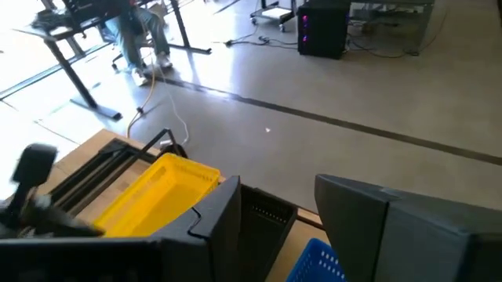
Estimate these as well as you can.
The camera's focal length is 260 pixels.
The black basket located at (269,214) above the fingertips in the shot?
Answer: no
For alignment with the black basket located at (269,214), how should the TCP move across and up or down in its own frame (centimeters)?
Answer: right 1.1 centimeters, then down 22.0 centimeters
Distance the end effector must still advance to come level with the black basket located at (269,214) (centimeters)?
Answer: about 27.7 centimeters
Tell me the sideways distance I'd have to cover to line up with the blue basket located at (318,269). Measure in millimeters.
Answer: right 83 millimeters
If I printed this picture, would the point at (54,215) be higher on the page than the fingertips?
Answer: no
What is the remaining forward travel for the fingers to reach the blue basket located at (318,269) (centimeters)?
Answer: about 20.0 centimeters
